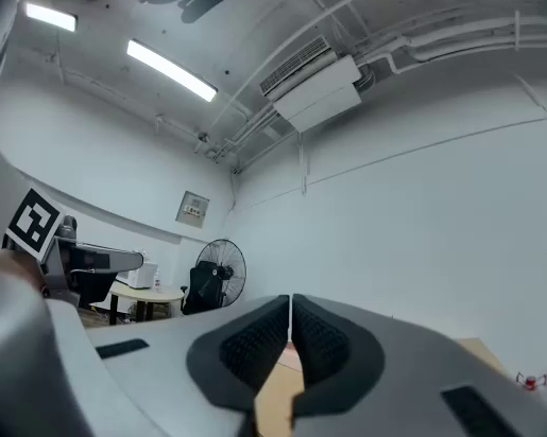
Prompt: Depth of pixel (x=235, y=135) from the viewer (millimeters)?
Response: 2384 millimeters from the camera.

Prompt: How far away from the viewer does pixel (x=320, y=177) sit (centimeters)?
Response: Its depth is about 168 centimeters.

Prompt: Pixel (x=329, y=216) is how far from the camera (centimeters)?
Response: Roughly 144 centimeters.

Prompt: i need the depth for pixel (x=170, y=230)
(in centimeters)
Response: Its depth is about 235 centimeters.

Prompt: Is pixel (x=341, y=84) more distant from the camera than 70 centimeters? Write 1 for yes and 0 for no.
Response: 1

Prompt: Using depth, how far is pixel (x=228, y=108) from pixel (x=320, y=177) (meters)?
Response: Best guess: 1.76 meters.

